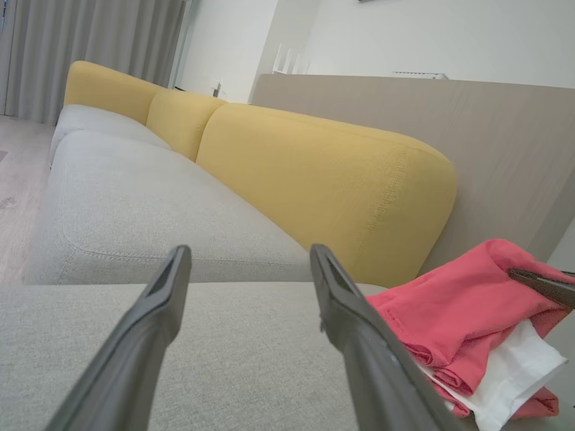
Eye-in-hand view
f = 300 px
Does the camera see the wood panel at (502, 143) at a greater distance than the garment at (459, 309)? Yep.
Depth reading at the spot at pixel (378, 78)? Approximately 112.8 centimetres.
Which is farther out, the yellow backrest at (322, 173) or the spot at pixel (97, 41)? The spot at pixel (97, 41).
